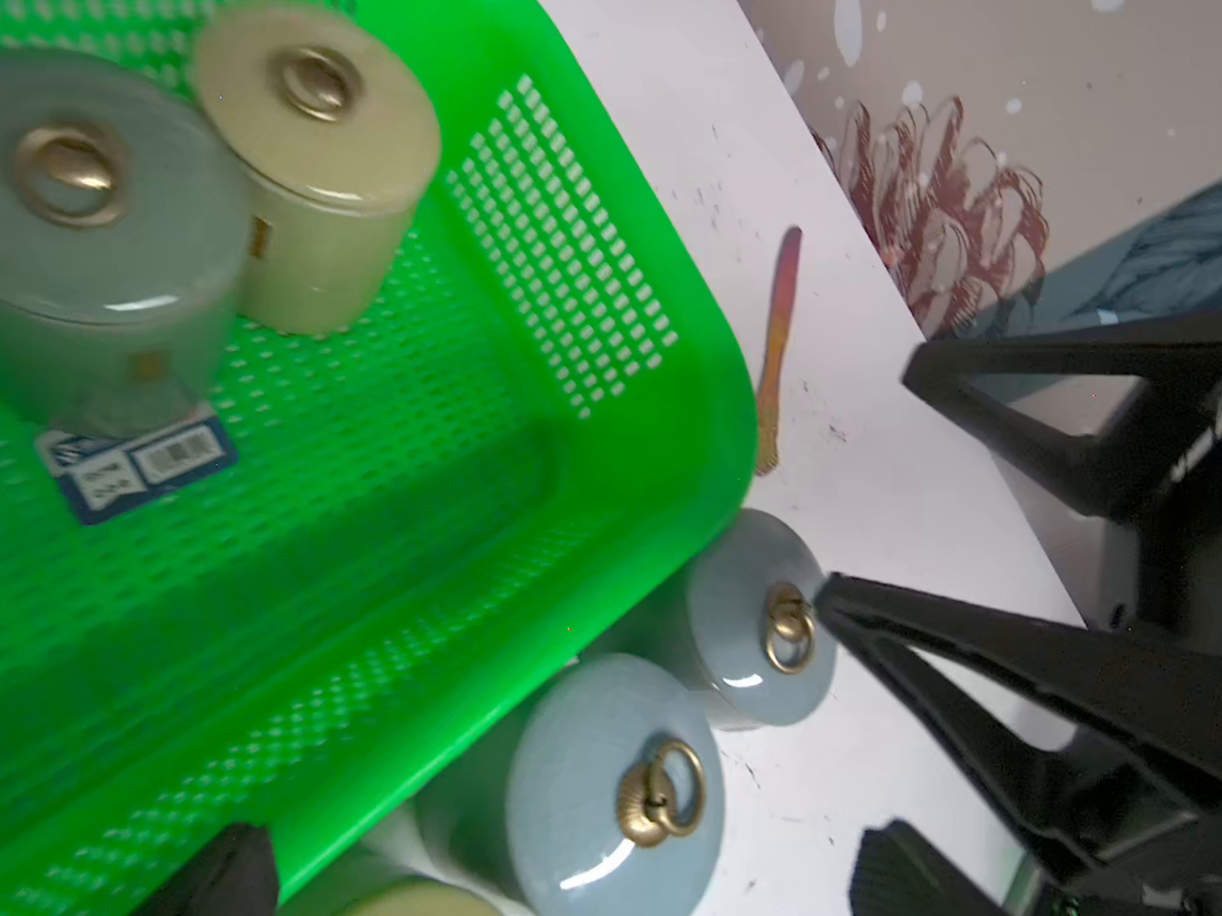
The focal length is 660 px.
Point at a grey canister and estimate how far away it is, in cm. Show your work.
Location: (576, 811)
Opposite edges: (508, 895), (707, 724)
Size in the image = sqrt((707 - 508)^2 + (895 - 724)^2) = 262 px
Real size ≈ 7.9 cm
Depth = focal length * real size / size in the image = 660 * 7.9 / 262 = 19.9 cm
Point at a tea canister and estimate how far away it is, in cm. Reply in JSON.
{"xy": [67, 184], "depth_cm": 16.6}
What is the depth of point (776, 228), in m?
0.516
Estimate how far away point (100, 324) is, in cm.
17.2
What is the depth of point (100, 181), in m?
0.171
